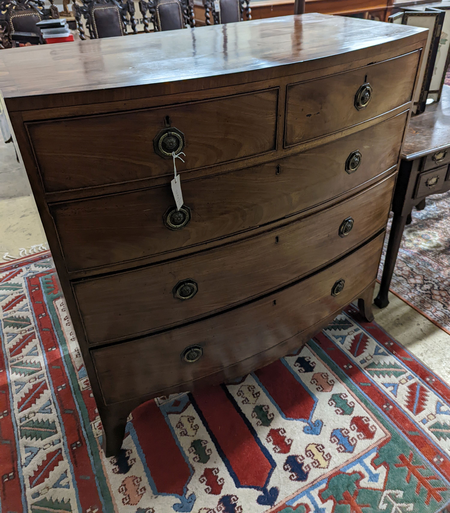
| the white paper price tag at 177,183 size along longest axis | 0.15 meters |
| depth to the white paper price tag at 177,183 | 1.52 meters |
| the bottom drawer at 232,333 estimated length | 0.94 meters |
